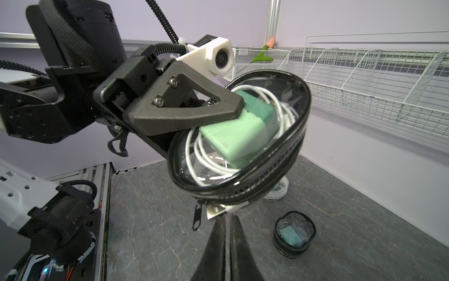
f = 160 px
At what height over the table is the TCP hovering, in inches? 11.7 inches
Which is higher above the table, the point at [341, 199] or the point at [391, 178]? the point at [391, 178]
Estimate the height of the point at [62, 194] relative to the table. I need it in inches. 6.1 inches
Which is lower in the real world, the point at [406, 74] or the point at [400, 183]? the point at [400, 183]
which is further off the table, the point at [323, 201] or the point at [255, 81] the point at [255, 81]
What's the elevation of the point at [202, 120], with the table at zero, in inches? 13.6 inches
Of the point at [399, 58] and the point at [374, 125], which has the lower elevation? the point at [374, 125]
